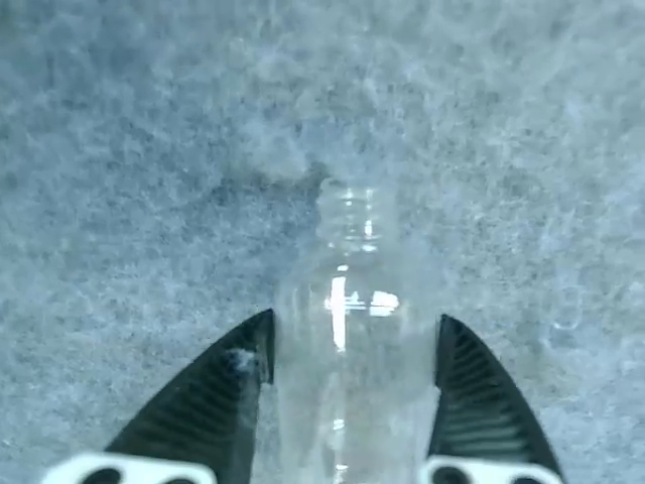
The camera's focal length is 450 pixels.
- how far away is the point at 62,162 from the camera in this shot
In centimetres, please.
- 11.7cm.
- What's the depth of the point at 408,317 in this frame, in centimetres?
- Looks like 12.6cm.
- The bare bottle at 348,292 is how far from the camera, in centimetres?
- Close to 12.4cm.
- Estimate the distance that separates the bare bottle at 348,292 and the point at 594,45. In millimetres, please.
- roughly 87mm
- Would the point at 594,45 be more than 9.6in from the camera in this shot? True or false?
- false
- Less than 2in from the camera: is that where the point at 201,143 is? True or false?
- false
